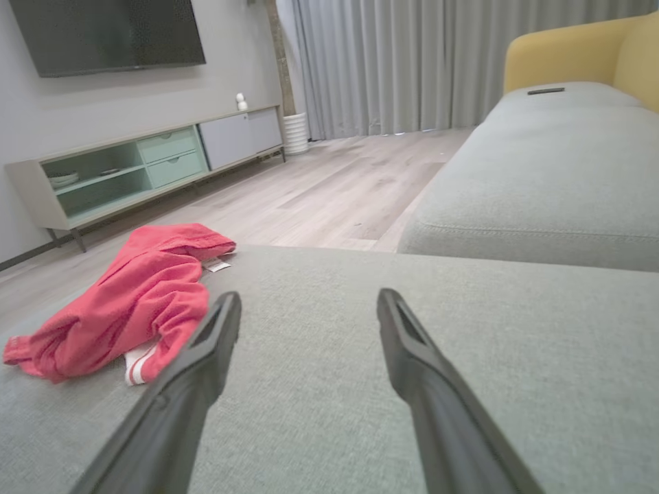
(1) what's the real distance point (277, 190) to the low cabinet at (141, 171)
Roughly is fine.
Solution: about 0.8 meters
(2) Who's farther from the camera here, point (580, 86) or the low cabinet at (141, 171)?
Solution: the low cabinet at (141, 171)
(3) Which one's further back, point (236, 212) or point (353, 159)?
Solution: point (353, 159)
(4) Depth to point (421, 41), please. Roughly is fine.
Solution: about 3.3 meters
(5) From the camera, how far is point (52, 240)? Roughly is fine.
Solution: about 1.8 meters
(6) Tell me if point (386, 243) is nearer to the camera than 2.8 meters. Answer yes or no.
Solution: yes
(7) Let me know the depth of point (277, 190). Roughly is fine.
Solution: about 2.3 meters
(8) how far point (353, 159) from point (52, 240)
Roughly is fine.
Solution: about 2.2 meters
